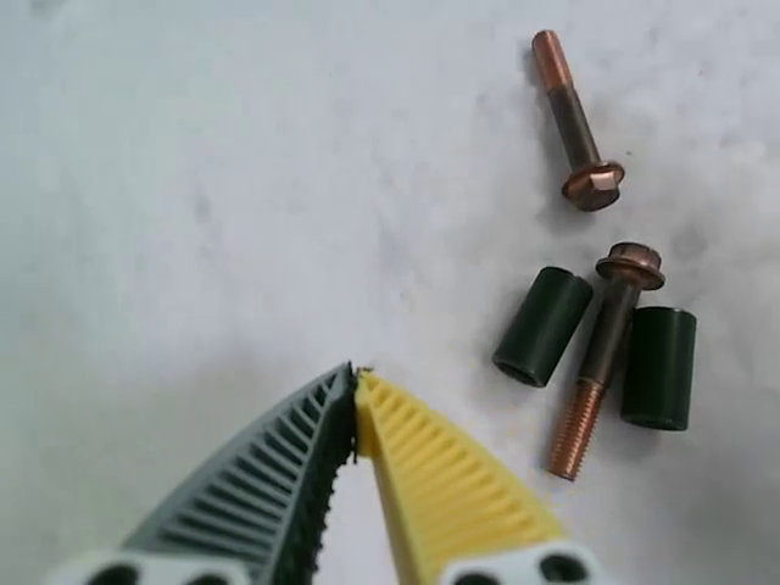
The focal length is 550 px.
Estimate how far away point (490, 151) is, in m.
0.201
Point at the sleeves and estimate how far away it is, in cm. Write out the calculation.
Location: (544, 324)
Opposite edges: (514, 379), (571, 273)
Apparent size = √((571 − 514)² + (379 − 273)²) = 120 px
True size ≈ 3.7 cm
Distance from the camera = focal length × true size ÷ apparent size = 550 × 3.7 ÷ 120 = 17.0 cm
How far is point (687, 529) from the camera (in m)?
0.157
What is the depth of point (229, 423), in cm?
17.1
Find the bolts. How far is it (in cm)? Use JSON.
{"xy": [578, 118], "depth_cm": 19.3}
